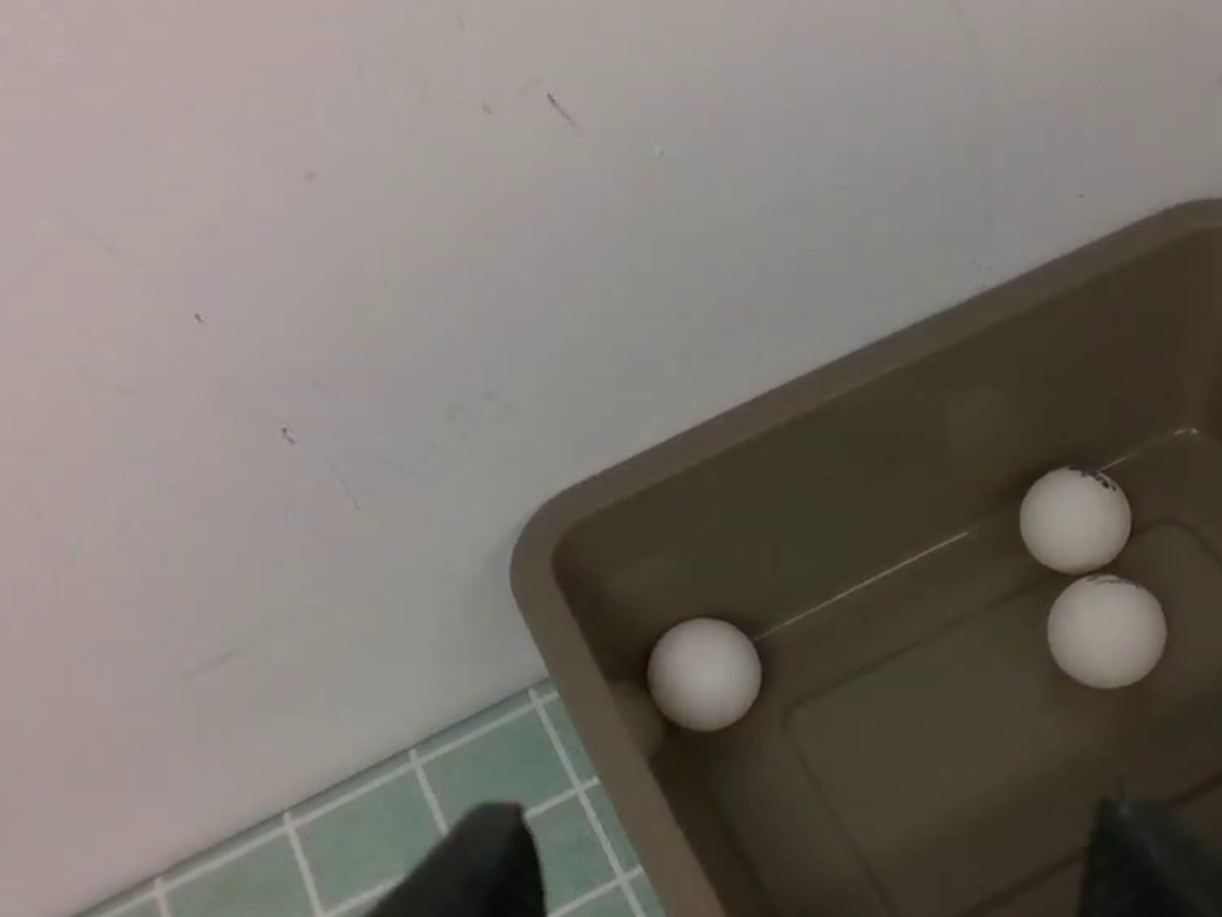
width (the ball at x=1070, y=517): 0.040 meters
depth at the ball at x=1070, y=517: 0.529 meters
